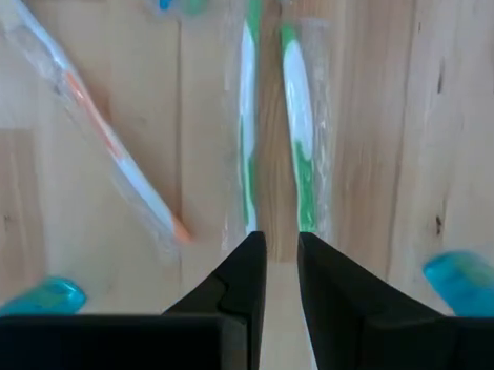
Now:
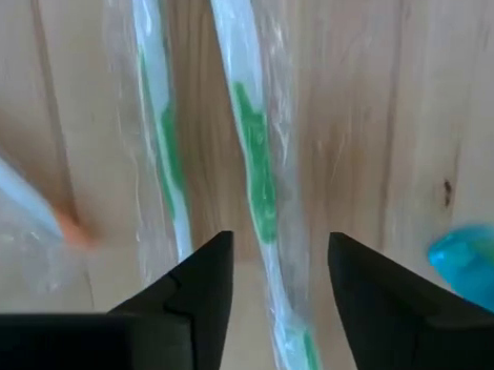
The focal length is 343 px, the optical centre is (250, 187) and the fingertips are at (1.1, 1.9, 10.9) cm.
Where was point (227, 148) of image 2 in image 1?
[286, 182]
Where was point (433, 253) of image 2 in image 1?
[427, 268]
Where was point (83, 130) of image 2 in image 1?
[197, 165]
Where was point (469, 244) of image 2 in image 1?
[452, 263]
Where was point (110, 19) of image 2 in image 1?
[224, 99]
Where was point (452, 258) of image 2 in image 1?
[439, 272]
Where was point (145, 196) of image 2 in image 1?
[232, 208]
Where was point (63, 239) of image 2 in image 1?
[174, 233]
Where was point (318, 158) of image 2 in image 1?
[346, 194]
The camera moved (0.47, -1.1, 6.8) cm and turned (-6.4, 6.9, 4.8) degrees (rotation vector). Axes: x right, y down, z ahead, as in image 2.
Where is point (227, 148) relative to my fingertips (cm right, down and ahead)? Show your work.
In image 1: (286, 182)
Lens distortion: small
Corrected for the turn = (286, 182) rotated by (6.4, -6.9, -4.8) degrees = (243, 142)
Shift in x = 243 - 227 = 16 px
Pixels from centre = 243 - 250 = -7 px
Depth = (focal length · move right - pixels from centre · move ahead) / shift = (343 · 0.47 - (-7) · 6.8) / 16 = (161.21 - (-47.6)) / 16 = 208.81 / 16 = 13.1 cm
Right of the camera = (x - centre x) · depth / focal length = (227 - 250) · 13.1 / 343 = -0.9 cm
Down from the camera = (y - centre y) · depth / focal length = (148 - 187) · 13.1 / 343 = -1.5 cm
Offset = (right, down, depth) - fingertips = (-0.9, -1.5, 13.1) - (1.1, 1.9, 10.9) = (-2.0, -3.4, 2.2) cm
Is that point where the fingertips would close? no
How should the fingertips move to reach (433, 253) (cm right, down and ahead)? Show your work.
In image 1: (427, 268)
Lens distortion: small
Corrected for the turn = (427, 268) rotated by (6.4, -6.9, -4.8) degrees = (379, 213)
Shift in x = 379 - 433 = -54 px
Pixels from centre = 379 - 250 = 129 px
Depth = (focal length · move right - pixels from centre · move ahead) / shift = (343 · 0.47 - 129 · 6.8) / (-54) = (161.21 - 877.2) / (-54) = -715.99 / (-54) = 13.3 cm
Right of the camera = (x - centre x) · depth / focal length = (433 - 250) · 13.3 / 343 = 7.1 cm
Down from the camera = (y - centre y) · depth / focal length = (253 - 187) · 13.3 / 343 = 2.6 cm
Offset = (right, down, depth) - fingertips = (7.1, 2.6, 13.3) - (1.1, 1.9, 10.9) = (6.0, 0.7, 2.4) cm
Is that point where the fingertips would close? no
